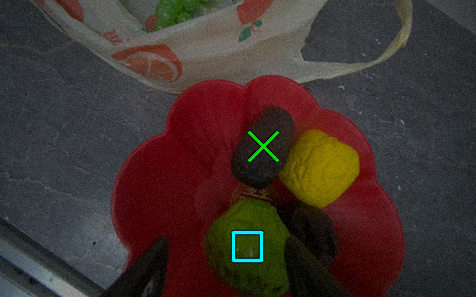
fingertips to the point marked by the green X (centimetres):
9
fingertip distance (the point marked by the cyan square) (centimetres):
2
